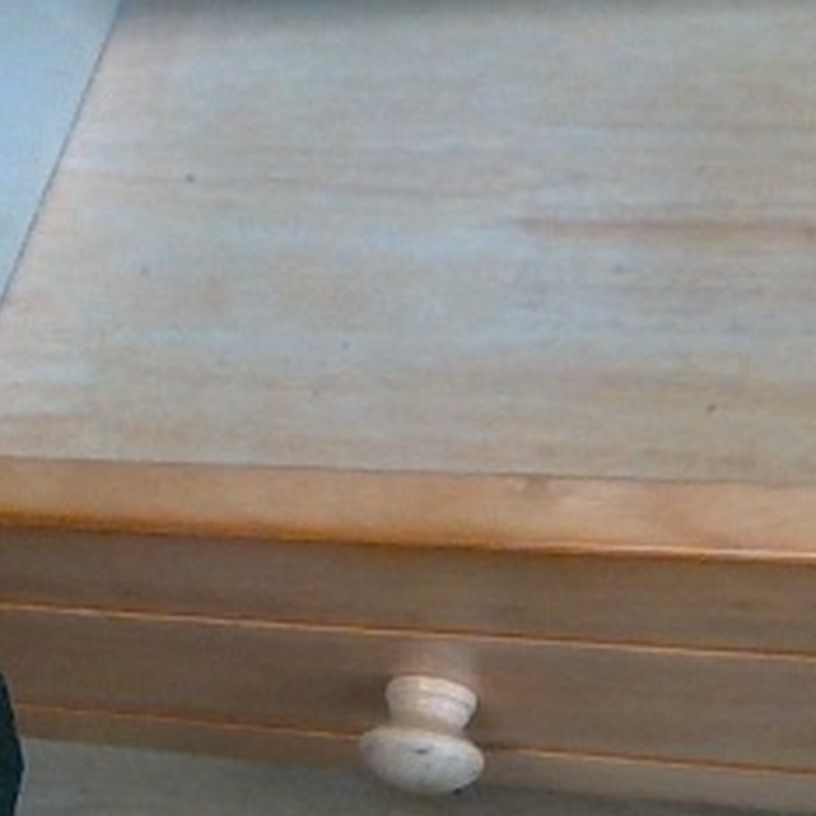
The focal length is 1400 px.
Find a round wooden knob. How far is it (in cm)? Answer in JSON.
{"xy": [422, 754], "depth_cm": 27.4}
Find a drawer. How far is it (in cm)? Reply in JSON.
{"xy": [695, 257], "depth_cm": 37.7}
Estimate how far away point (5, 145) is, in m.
0.43
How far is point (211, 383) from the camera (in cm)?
39.4
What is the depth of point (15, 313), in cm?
42.5
